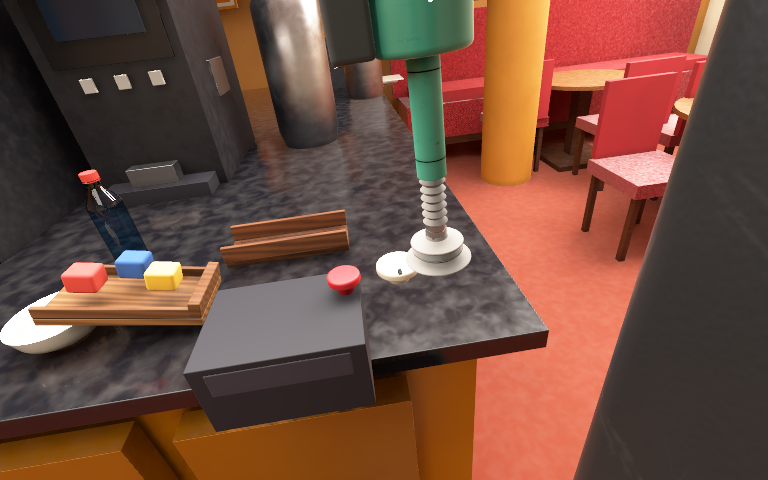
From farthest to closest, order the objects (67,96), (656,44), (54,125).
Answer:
(656,44), (54,125), (67,96)

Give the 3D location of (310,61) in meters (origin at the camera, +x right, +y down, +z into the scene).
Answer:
(-0.280, -0.681, 1.424)

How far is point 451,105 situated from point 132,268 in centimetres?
331.8

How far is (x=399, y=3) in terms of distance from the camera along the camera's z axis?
16.1 cm

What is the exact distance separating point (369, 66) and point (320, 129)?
0.96 meters

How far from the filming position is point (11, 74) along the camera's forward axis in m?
1.09

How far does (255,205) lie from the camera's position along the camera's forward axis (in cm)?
113.6

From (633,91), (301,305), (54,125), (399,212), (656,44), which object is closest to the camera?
(301,305)

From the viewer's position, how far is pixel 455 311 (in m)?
0.66

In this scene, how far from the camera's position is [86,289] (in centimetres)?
61.8

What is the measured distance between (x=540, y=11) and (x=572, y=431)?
8.656ft

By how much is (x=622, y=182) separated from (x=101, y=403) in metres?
2.35

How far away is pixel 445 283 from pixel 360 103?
1.83 m

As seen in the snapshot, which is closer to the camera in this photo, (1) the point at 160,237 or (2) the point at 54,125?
(1) the point at 160,237

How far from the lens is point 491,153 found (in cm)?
319.6

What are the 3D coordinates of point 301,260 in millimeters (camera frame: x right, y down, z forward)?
(-187, 47, 848)

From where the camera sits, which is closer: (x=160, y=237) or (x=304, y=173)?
(x=160, y=237)

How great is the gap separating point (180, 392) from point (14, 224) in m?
0.89

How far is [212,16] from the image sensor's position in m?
1.43

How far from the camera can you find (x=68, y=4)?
1.01 m

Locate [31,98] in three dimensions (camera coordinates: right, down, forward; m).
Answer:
(-1.085, -0.435, 1.149)

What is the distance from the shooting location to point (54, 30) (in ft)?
3.40
